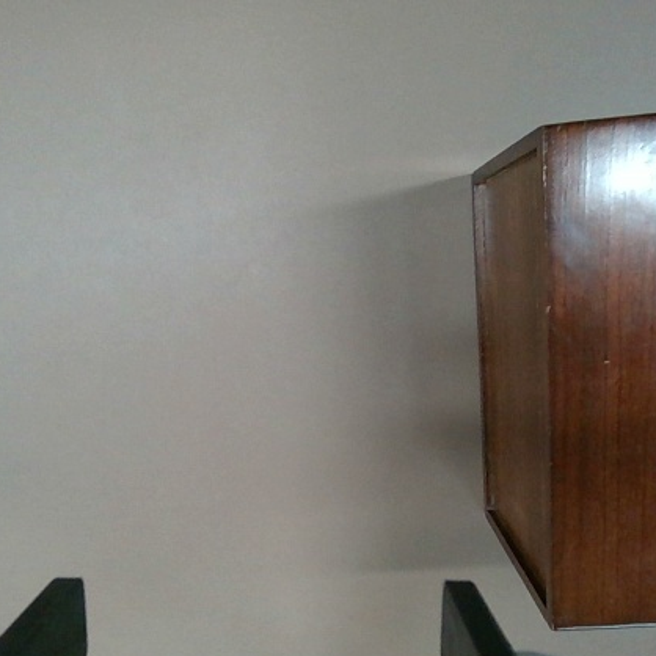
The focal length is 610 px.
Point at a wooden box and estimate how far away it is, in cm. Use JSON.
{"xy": [636, 239], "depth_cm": 37.8}
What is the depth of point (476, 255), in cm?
58.4
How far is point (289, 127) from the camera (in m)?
0.578
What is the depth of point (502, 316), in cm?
50.9
